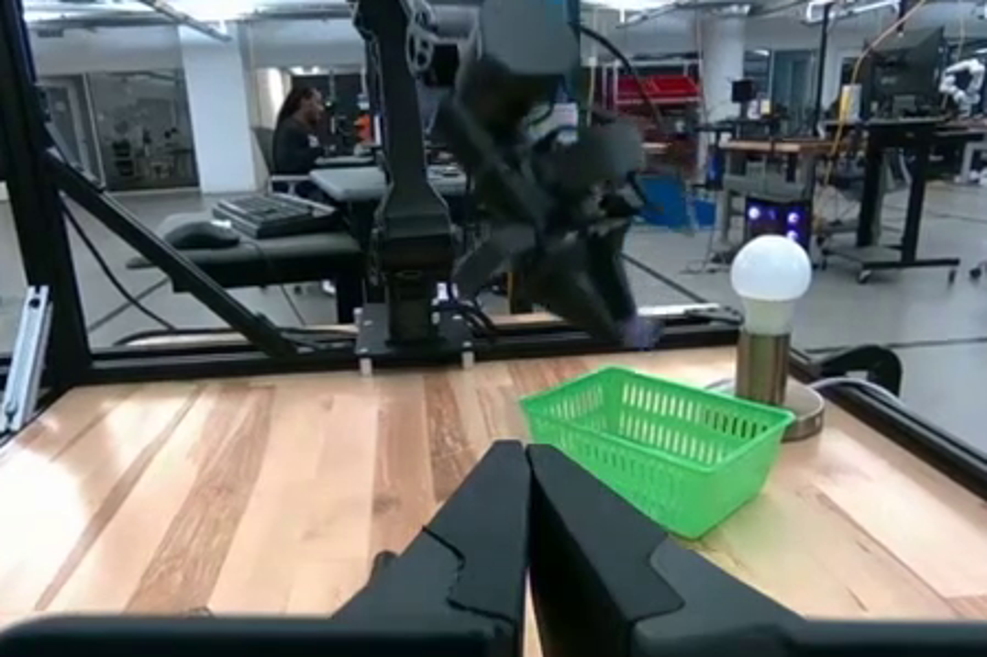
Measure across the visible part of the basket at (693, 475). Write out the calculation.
Actual span: about 15.6 cm
Opposite edges: (526, 418), (764, 481)
Span in the image = sqrt((764 - 526)^2 + (481 - 418)^2) = 246 px
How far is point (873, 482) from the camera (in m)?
0.49
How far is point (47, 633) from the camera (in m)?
0.04
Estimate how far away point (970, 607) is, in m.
0.37
